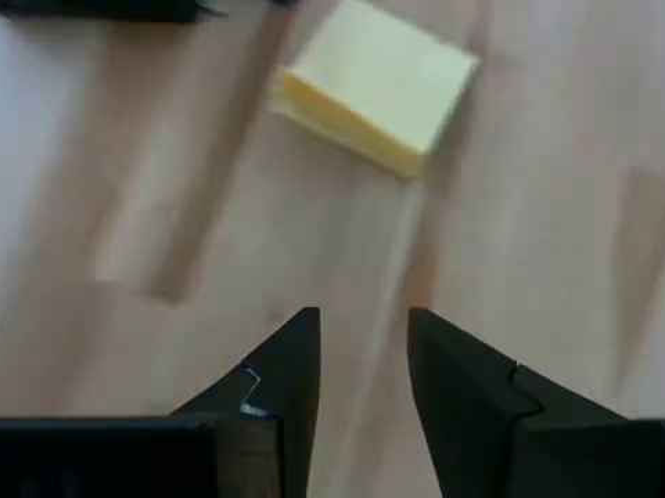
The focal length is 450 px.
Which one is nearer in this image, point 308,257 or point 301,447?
point 301,447

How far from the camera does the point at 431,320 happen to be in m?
0.095

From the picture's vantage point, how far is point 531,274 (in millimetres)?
209

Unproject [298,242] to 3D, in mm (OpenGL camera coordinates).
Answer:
(-16, 3, -207)

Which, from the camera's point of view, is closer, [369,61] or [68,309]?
[68,309]

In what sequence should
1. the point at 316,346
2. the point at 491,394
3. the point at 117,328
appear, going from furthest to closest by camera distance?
the point at 117,328 → the point at 316,346 → the point at 491,394

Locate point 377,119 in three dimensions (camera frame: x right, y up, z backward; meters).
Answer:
(0.021, 0.059, -0.206)

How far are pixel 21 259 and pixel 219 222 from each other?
8.9 cm

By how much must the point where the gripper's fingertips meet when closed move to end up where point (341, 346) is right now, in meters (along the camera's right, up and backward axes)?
(-0.006, -0.023, -0.088)

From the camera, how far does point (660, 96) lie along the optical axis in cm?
23.5

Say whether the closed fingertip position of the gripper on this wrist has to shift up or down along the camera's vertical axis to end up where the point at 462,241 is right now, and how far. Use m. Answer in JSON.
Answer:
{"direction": "up", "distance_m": 0.024}

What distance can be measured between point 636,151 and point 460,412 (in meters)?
0.217

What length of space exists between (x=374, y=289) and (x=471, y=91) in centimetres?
11.5

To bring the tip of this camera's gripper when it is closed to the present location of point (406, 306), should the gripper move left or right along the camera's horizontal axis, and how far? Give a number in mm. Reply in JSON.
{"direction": "right", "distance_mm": 24}

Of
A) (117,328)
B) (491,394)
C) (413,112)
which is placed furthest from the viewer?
(413,112)

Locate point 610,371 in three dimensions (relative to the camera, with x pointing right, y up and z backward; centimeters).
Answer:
(12.6, -5.6, -20.1)

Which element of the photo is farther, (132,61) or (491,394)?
(132,61)

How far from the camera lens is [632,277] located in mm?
211

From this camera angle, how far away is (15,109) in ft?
0.704

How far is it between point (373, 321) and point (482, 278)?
55 millimetres

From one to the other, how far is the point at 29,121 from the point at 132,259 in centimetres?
8.7

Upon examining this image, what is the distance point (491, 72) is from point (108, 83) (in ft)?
0.634

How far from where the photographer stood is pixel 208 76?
224 millimetres

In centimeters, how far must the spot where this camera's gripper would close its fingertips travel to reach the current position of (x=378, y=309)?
9.3

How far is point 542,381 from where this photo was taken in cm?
6.9

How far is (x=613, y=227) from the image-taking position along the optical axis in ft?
0.711

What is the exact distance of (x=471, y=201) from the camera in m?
0.216
